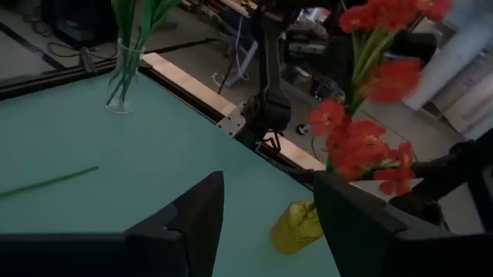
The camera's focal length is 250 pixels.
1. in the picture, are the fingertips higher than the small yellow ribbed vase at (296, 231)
Yes
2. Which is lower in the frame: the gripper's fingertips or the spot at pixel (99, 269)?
The spot at pixel (99, 269)
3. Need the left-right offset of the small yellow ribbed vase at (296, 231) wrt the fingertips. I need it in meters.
Right: 0.069 m
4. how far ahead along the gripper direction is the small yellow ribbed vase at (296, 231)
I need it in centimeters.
Approximately 23.7 cm
